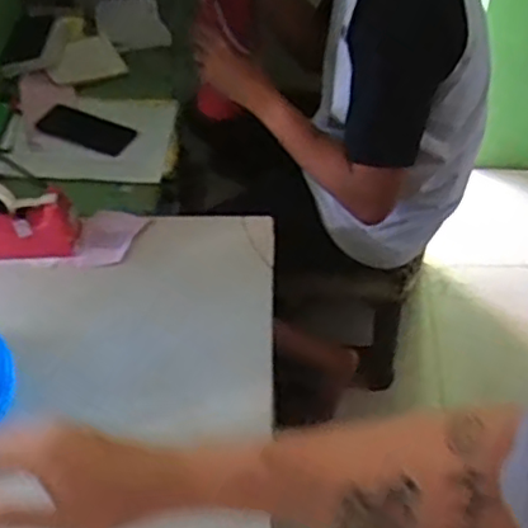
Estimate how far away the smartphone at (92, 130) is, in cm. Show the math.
Edges: (43, 115), (128, 145)
True span across the view ≈ 16.0 cm
Apparent span = sqrt((128 - 43)^2 + (145 - 115)^2) = 90 px
Focal length ≈ 730 px
Distance from the camera = focal length * true span / apparent span = 730 * 16.0 / 90 = 129.8 cm
